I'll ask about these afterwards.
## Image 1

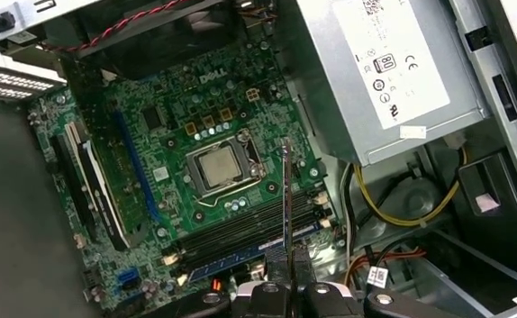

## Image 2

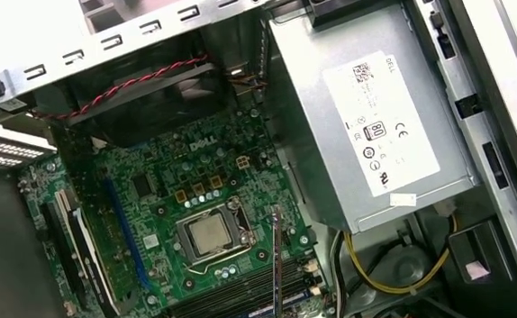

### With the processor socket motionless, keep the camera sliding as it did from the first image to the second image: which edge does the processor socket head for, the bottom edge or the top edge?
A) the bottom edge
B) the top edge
A

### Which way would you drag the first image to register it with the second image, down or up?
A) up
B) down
B

